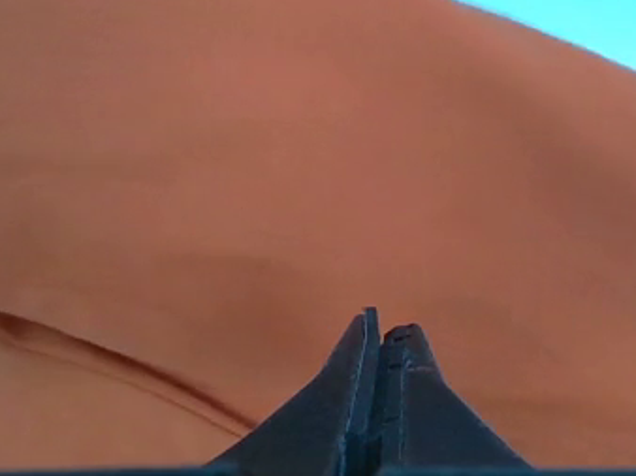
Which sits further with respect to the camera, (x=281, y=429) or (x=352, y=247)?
(x=352, y=247)

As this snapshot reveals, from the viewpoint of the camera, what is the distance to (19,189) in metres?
0.189

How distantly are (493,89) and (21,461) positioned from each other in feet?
0.491

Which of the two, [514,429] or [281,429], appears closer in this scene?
[281,429]

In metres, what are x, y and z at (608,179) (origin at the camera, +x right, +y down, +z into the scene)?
(0.075, -0.015, 0.182)

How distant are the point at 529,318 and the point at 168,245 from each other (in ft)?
0.309

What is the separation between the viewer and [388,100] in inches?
7.15

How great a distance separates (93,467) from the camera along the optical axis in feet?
0.666

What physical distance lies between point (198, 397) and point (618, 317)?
0.366ft

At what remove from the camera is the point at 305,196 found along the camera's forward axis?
7.35 inches

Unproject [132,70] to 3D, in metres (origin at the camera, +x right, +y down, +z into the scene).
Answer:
(-0.043, -0.039, 0.181)

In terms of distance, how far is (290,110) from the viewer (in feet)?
0.601

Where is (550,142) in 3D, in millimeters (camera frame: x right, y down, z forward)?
(59, -24, 181)

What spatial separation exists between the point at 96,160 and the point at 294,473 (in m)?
0.129

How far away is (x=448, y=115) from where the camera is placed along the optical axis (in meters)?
0.181

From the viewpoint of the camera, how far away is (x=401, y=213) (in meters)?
0.186

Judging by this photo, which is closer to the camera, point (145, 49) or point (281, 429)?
point (281, 429)

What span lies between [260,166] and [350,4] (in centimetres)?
4.5

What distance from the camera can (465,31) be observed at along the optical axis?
0.178 metres

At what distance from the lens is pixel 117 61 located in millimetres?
180

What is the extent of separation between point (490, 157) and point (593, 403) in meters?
0.073
